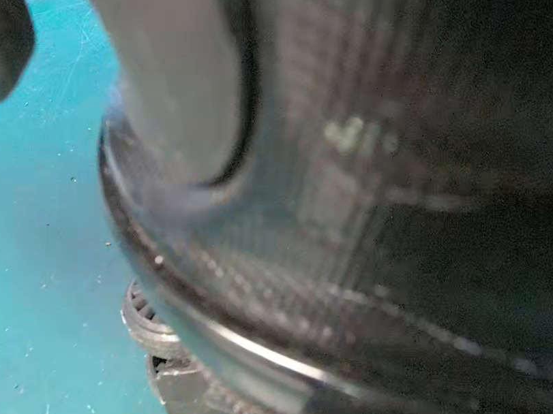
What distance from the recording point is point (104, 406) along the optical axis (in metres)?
0.20

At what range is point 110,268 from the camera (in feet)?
0.83

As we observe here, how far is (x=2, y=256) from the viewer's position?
0.27 metres

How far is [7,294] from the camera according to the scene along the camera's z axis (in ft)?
0.82

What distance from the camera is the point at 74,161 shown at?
33.3 cm
